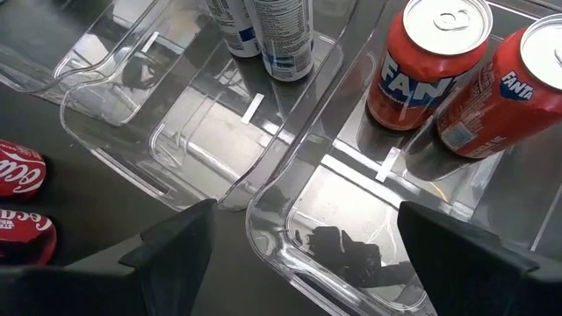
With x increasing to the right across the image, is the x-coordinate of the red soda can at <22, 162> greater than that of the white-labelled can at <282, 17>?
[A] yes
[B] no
[B]
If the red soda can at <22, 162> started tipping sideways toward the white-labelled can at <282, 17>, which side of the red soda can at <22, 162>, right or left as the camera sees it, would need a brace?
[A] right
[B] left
[A]
